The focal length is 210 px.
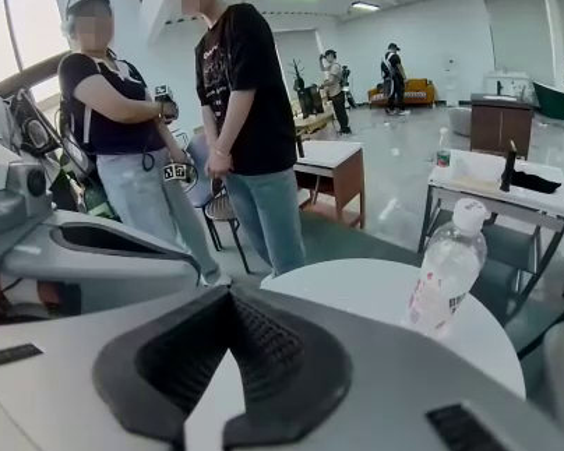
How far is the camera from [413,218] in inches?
72.18

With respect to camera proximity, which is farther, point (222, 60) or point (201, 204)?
point (201, 204)

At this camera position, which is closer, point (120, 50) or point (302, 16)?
point (120, 50)

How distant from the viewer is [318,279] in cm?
42.4

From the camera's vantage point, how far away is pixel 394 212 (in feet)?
6.404

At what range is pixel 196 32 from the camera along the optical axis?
2.486m

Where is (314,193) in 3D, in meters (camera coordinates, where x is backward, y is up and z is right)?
(-1.725, 0.255, 0.270)

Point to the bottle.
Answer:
[447, 265]

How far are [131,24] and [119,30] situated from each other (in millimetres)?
230

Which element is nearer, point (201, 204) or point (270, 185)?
point (270, 185)

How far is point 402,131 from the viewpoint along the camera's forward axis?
3.437 m

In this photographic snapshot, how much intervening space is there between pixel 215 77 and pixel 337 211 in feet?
3.916

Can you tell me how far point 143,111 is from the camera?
605mm

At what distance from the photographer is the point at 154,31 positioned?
5.920ft

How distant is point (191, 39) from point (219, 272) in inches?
149.43

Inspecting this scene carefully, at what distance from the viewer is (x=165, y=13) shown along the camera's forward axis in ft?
4.913

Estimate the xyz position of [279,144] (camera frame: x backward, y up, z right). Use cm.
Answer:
(-68.7, 27.4, -0.1)

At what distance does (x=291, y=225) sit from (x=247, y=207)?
0.727 feet
